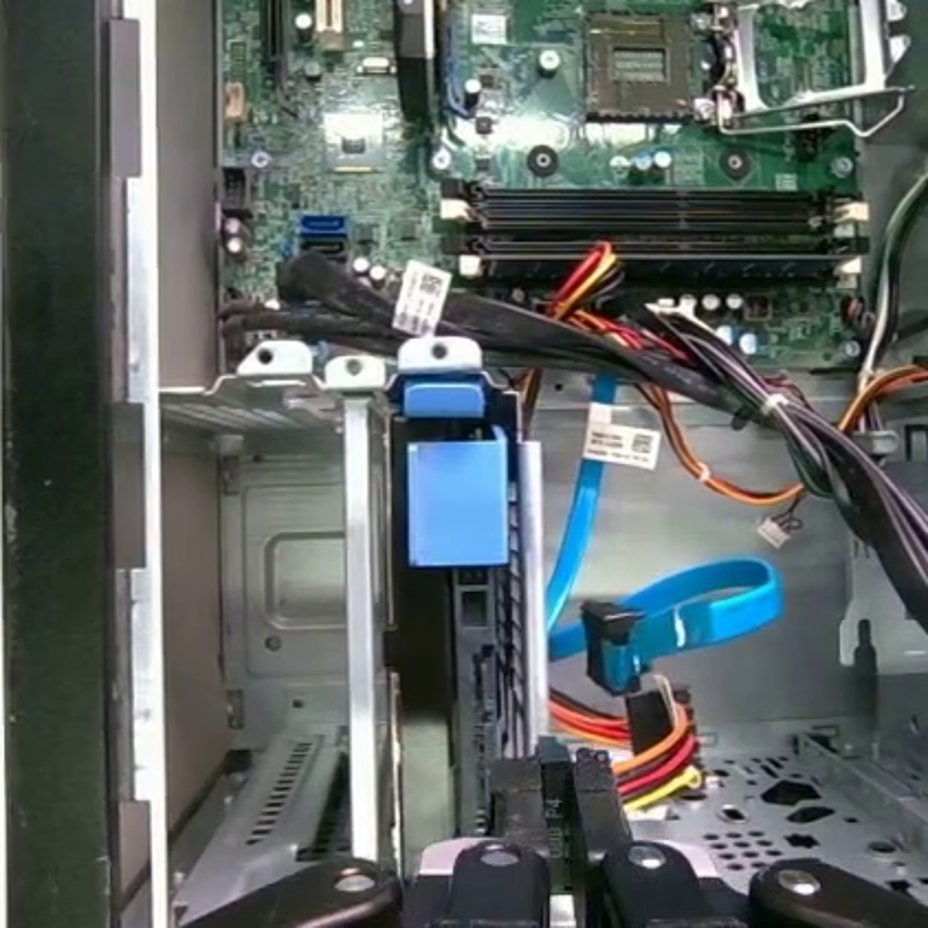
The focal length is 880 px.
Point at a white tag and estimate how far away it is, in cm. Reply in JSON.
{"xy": [625, 445], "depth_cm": 28.8}
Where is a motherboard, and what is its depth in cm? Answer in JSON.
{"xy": [484, 97], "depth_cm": 32.9}
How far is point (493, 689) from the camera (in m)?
0.19
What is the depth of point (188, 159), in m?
0.28
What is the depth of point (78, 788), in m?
0.16
